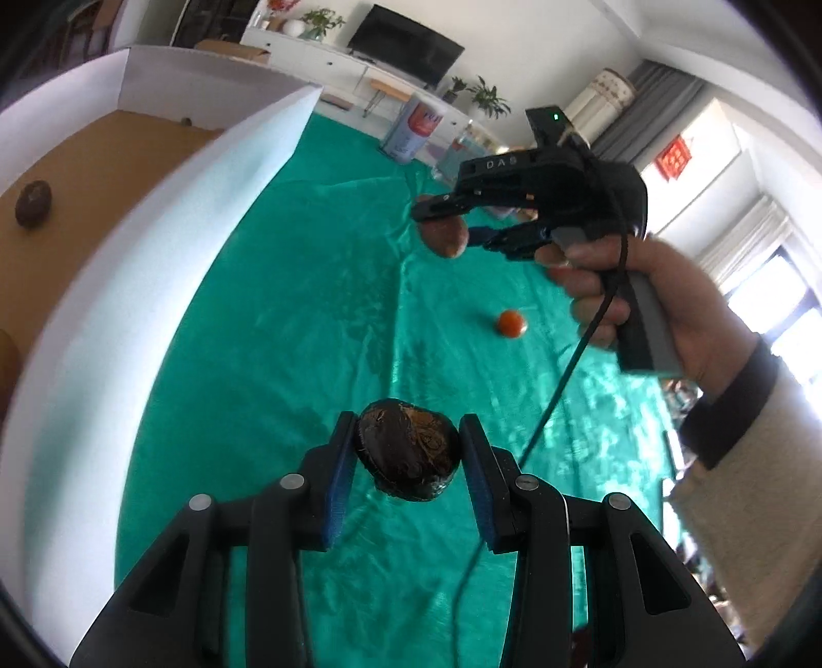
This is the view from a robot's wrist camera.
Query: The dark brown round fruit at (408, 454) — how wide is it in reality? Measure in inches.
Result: Roughly 1.4 in.
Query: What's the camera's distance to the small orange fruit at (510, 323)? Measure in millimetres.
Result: Roughly 346 mm.
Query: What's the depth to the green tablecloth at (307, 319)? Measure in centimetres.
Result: Roughly 22.8 cm.
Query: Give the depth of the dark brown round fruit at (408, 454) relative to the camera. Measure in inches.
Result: Roughly 3.6 in.
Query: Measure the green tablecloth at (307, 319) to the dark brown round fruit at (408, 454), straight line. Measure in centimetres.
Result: Roughly 16.3 cm.
